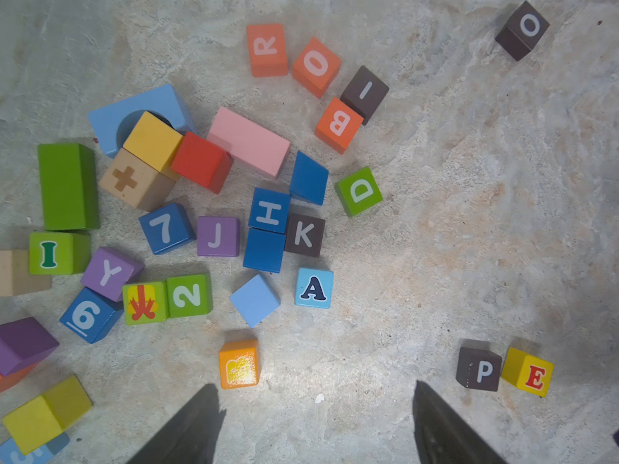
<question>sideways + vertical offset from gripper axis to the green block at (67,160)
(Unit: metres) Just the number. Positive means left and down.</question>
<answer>[+0.183, -0.054]</answer>
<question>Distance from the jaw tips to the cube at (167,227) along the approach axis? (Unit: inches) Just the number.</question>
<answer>4.6</answer>
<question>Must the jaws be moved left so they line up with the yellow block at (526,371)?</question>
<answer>no</answer>
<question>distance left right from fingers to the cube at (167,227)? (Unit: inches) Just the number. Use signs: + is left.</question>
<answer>+4.5</answer>
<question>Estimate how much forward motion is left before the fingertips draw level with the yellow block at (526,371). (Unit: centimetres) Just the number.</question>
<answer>9.0</answer>
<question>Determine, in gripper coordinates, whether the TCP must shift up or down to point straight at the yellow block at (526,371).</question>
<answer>down</answer>
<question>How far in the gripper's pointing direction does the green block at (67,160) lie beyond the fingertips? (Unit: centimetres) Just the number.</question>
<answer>13.2</answer>
